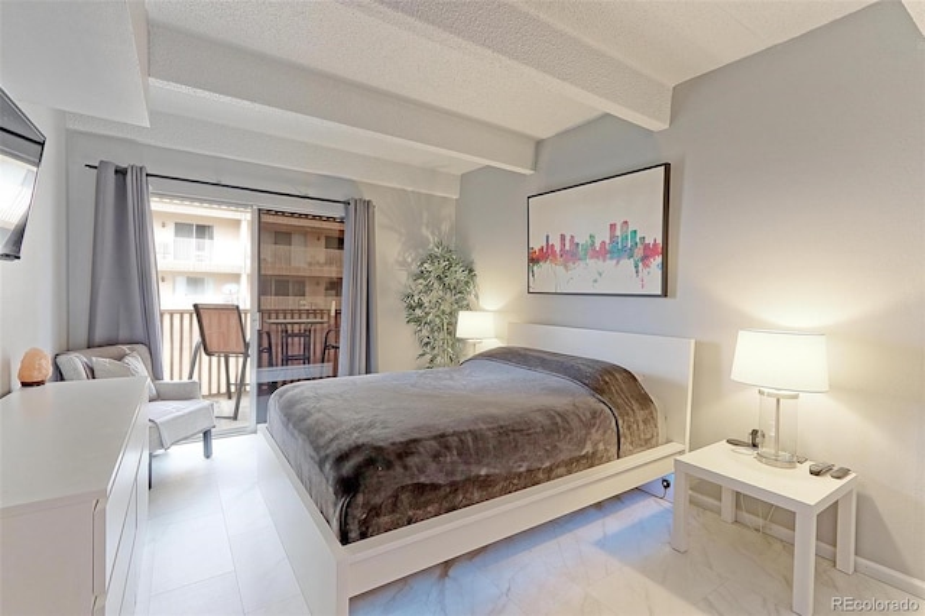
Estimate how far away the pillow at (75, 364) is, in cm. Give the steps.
Edge pixels: (56, 365), (89, 365)
Physical span: about 20.1 cm
Span in pixels = 89 - 56 = 33 px
Focal length: about 430 px
Depth = focal length * physical span / span in pixels = 430 * 20.1 / 33 = 261.9 cm
